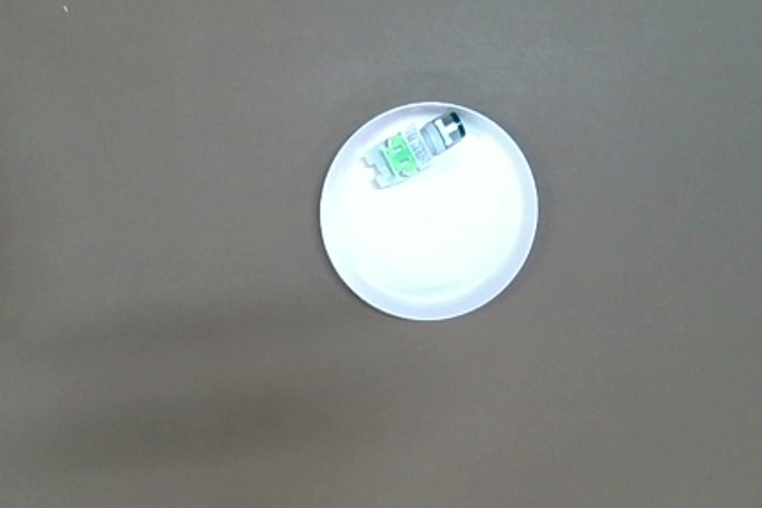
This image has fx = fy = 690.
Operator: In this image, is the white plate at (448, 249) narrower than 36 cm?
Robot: Yes.
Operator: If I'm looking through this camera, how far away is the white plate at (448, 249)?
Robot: About 60.5 cm.
